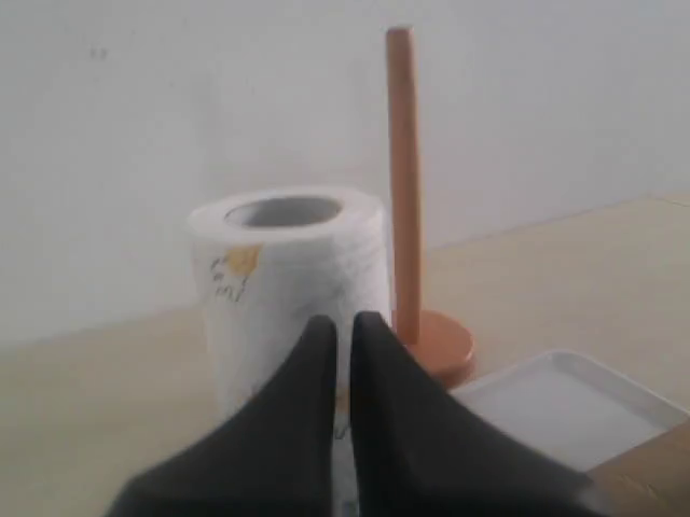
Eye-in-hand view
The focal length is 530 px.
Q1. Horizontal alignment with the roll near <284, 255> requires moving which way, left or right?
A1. Left

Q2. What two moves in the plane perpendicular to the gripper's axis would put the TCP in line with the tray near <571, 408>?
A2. 19.1 centimeters right; 22.4 centimeters down

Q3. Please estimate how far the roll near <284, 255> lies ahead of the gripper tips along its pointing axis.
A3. Around 7.0 centimeters

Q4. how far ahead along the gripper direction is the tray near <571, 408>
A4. Around 27.1 centimeters

